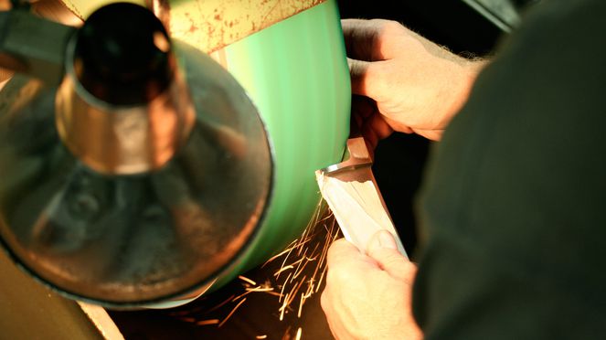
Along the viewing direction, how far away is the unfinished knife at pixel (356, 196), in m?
0.803
